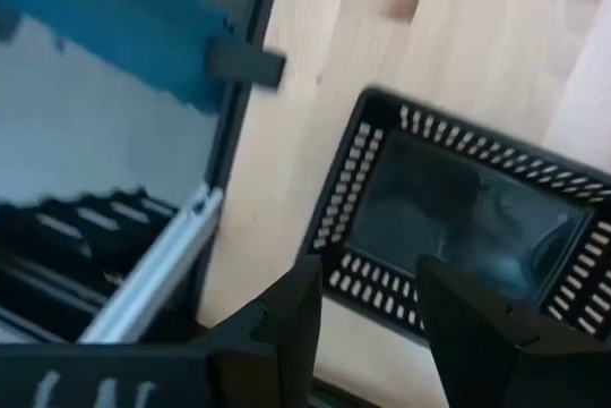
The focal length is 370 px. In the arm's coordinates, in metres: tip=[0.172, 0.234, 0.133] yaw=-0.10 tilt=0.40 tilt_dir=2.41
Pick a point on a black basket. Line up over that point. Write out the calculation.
Black basket: pixel (442, 188)
Spot straight below the gripper: (420, 211)
Error right in the picture ~ 0.013 m
Error up in the picture ~ 0.014 m
Picture right, in the arm's axes = (cos(yaw), sin(yaw)) = (cos(-0.10), sin(-0.10)) = (0.995, -0.100)
Picture up, in the arm's axes = (-sin(yaw), cos(yaw)) = (0.100, 0.995)
Move = error right * picture right + error up * picture up = 0.013 * (0.995, -0.100) + 0.014 * (0.100, 0.995) = (0.014, 0.013) m
New position = tip + move = (0.172, 0.234) + (0.014, 0.013) = (0.186, 0.247) m
Length of the move = sqrt(0.014**2 + 0.013**2) = 0.019 m
Lined up before moving (within 0.02 m)? 0.019 < 0.02, so yes
